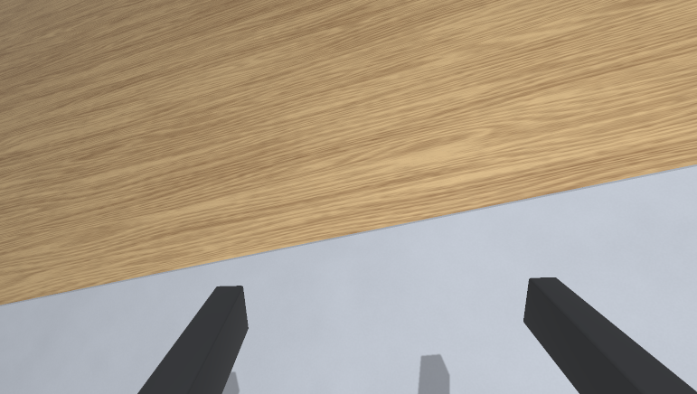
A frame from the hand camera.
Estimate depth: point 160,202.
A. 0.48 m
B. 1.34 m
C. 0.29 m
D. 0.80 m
B.
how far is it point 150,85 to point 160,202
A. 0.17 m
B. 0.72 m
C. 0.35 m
B.
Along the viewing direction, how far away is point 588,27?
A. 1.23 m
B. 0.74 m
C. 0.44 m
A.
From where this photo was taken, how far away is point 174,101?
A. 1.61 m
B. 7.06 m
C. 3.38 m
A.
